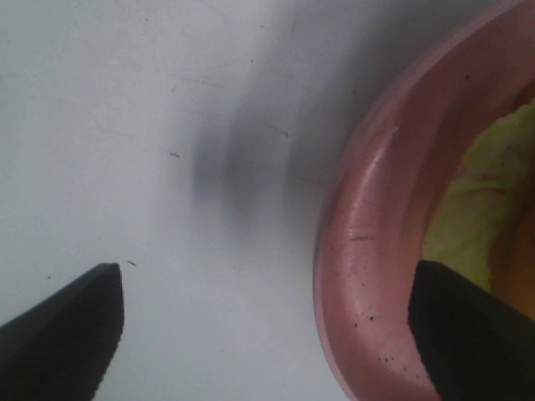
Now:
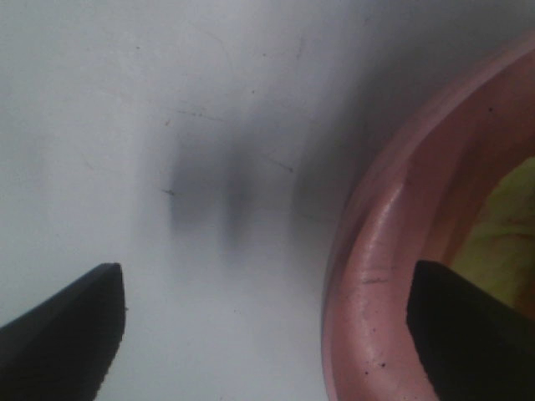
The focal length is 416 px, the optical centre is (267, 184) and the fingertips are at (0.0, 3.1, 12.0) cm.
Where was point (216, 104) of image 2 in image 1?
[218, 72]
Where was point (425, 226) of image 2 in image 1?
[410, 185]
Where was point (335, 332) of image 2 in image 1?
[327, 285]
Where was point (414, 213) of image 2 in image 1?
[398, 174]
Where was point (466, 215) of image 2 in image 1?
[444, 174]
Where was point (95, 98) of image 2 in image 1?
[108, 66]
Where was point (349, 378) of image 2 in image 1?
[340, 330]
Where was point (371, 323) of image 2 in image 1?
[360, 278]
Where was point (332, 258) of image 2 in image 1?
[320, 217]
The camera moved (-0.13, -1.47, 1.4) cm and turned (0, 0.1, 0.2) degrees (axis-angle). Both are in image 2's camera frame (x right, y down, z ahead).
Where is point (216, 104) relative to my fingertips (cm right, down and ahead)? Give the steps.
Match in image 1: (218, 72)
Lens distortion: small
With the camera's turn undone = (218, 72) rotated by (0, -0.1, -0.2) degrees = (217, 72)
Shift in y = 72 - 104 = -32 px
Pixels from centre = 72 - 184 = -112 px
Depth = (focal length × move down - pixels from centre × move ahead) / shift = (416 × (-1.47) - (-112) × 1.4) / (-32) = (-611.52 - (-156.8)) / (-32) = -454.72 / (-32) = 14.2 cm
Right of the camera = (x - centre x) × depth / focal length = (216 - 267) × 14.2 / 416 = -1.7 cm
Down from the camera = (y - centre y) × depth / focal length = (104 - 184) × 14.2 / 416 = -2.7 cm
From the fingertips = (right, down, depth) - fingertips = (-1.7, -2.7, 14.2) - (0.0, 3.1, 12.0) = (-1.7, -5.8, 2.2) cm
Between the fingers? no
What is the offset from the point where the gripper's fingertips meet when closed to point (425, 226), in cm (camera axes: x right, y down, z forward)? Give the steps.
Match in image 1: (410, 185)
Lens distortion: small
With the camera's turn undone = (410, 185) rotated by (0, -0.1, -0.2) degrees = (409, 185)
Shift in y = 185 - 226 = -41 px
Pixels from centre = 185 - 184 = 1 px
Depth = (focal length × move down - pixels from centre × move ahead) / shift = (416 × (-1.47) - 1 × 1.4) / (-41) = (-611.52 - 1.4) / (-41) = -612.92 / (-41) = 14.9 cm
Right of the camera = (x - centre x) × depth / focal length = (425 - 267) × 14.9 / 416 = 5.7 cm
Down from the camera = (y - centre y) × depth / focal length = (226 - 184) × 14.9 / 416 = 1.5 cm
From the fingertips = (right, down, depth) - fingertips = (5.7, 1.5, 14.9) - (0.0, 3.1, 12.0) = (5.7, -1.6, 2.9) cm
Between the fingers? no
